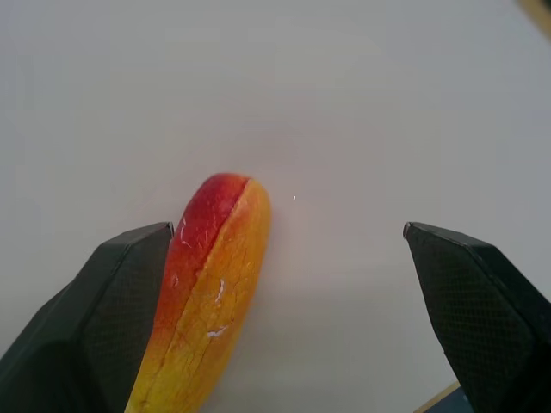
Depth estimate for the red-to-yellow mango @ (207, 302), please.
0.139 m
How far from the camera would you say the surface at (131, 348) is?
0.071 m
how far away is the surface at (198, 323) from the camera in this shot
0.137 m
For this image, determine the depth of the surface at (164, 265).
0.095 m
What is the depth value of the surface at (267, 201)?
0.169 m
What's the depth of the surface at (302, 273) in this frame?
0.181 m
